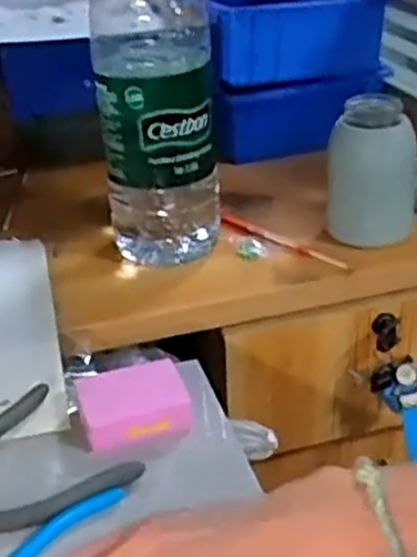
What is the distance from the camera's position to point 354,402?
77.0cm

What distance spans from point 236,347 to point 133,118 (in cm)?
21.8

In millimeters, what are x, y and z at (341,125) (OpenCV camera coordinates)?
(117, -135, 725)

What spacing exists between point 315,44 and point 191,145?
304 mm

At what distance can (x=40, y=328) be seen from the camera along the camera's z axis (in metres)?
0.65

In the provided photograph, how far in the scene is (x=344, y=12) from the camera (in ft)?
2.95

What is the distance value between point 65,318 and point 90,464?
6.91 inches

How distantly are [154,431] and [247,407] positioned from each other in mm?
227

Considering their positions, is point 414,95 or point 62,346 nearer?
point 62,346

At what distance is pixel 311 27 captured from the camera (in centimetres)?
90.6

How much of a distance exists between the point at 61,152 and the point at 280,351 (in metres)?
0.39

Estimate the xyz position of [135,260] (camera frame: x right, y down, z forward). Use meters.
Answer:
(-0.068, -0.017, 0.741)

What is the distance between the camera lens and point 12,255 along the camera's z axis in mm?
769

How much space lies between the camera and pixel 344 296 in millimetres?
720

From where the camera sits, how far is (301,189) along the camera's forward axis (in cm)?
89.1

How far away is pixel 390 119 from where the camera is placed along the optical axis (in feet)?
2.35

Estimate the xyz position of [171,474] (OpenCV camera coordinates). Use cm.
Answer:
(-2.4, 12.6, 51.5)

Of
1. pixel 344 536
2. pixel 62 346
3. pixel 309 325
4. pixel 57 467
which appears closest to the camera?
pixel 344 536

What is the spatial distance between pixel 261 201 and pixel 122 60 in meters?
0.24

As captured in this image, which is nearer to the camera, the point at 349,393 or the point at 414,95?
the point at 349,393

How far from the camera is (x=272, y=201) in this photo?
869mm

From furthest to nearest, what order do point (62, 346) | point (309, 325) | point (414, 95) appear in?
point (414, 95)
point (309, 325)
point (62, 346)

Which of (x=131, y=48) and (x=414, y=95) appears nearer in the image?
(x=131, y=48)
